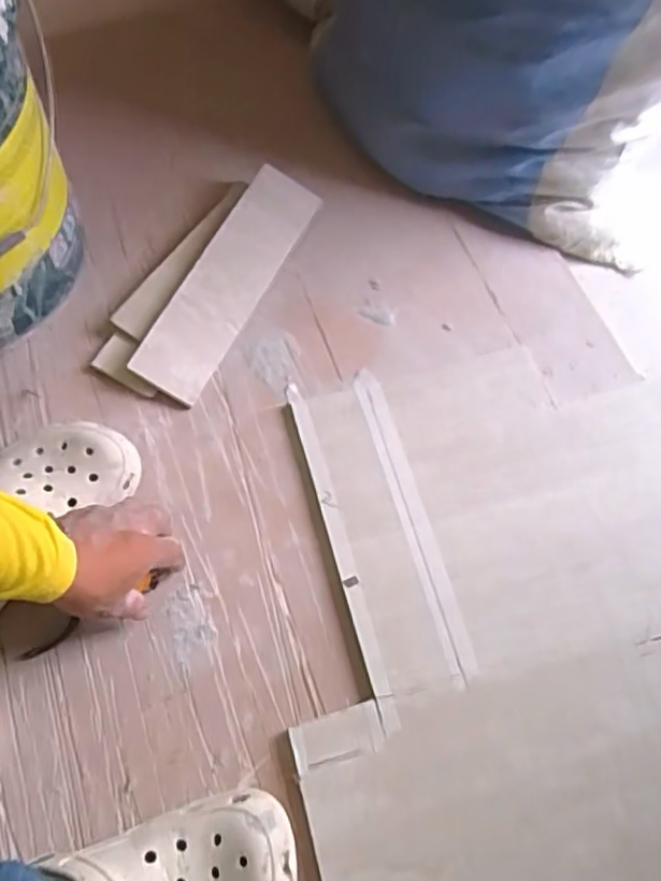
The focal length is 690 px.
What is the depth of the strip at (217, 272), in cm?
72.1
